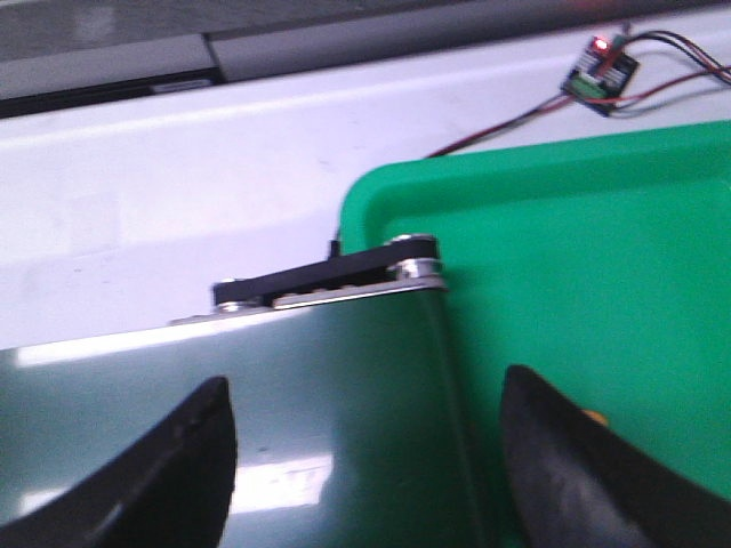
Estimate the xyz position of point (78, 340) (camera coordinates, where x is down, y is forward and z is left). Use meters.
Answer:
(0.036, 0.253, 0.127)

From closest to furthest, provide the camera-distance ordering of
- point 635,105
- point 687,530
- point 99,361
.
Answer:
point 687,530, point 99,361, point 635,105

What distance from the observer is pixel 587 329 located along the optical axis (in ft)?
1.031

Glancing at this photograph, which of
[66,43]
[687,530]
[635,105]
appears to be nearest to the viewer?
[687,530]

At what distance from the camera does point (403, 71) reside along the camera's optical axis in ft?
1.247

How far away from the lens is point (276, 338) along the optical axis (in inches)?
9.88

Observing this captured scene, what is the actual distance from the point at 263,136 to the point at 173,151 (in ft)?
0.193

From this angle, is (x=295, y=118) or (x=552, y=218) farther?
(x=295, y=118)

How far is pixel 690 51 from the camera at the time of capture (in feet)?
1.197

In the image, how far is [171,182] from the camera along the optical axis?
0.357m

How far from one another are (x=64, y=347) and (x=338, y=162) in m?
0.186

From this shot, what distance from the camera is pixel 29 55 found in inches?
12.68

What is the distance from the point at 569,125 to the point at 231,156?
0.215 metres

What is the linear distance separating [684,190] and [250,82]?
283mm

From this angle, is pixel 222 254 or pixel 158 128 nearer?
pixel 222 254

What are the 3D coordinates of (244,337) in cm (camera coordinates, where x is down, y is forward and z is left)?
(3.4, 25.2, 5.2)

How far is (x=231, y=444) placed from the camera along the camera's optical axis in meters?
0.109

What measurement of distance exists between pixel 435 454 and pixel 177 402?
0.112 m

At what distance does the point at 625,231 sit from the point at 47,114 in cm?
37.8

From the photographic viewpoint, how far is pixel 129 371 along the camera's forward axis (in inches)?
9.79

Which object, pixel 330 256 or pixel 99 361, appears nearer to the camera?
pixel 99 361

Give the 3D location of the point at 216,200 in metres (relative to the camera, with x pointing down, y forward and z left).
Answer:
(-0.038, 0.350, 0.090)

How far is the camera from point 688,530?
0.200 feet
